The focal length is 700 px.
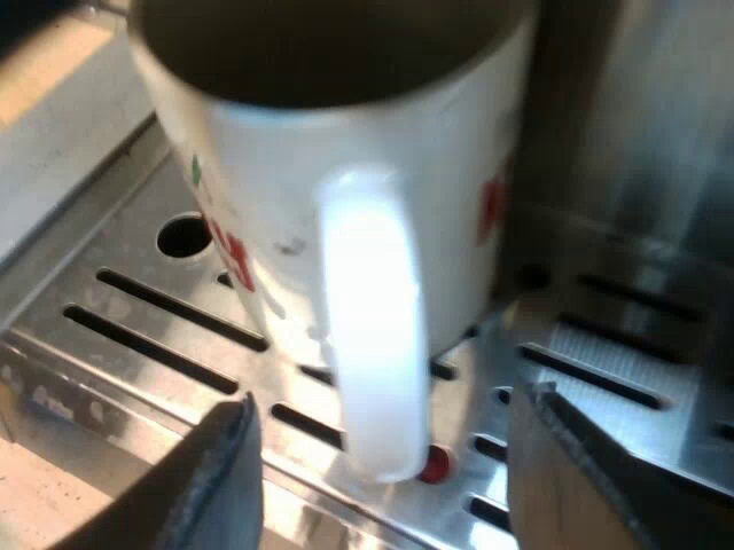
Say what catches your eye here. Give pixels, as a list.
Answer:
- espresso machine [642,138]
- white mug [458,172]

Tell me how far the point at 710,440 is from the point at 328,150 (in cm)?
13.2

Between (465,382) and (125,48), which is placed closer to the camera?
(465,382)

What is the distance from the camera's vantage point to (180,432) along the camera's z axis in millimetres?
204

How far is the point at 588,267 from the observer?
0.22m

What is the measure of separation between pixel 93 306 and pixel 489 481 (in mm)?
139

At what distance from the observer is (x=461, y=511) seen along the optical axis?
0.18m

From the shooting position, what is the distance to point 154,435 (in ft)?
0.67

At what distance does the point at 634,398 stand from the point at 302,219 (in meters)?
0.11

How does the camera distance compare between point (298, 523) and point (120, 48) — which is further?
point (120, 48)

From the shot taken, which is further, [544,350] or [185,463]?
[544,350]

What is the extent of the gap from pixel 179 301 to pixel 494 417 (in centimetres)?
10.8

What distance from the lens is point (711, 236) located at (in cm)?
21.4

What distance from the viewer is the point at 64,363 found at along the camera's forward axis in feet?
0.72

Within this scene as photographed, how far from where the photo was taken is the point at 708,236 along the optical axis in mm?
214

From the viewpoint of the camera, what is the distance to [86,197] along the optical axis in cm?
26.5

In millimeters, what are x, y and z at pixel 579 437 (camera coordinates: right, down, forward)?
(31, 23, 107)

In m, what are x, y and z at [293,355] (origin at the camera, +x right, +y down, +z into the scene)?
(-0.025, 0.020, 0.206)
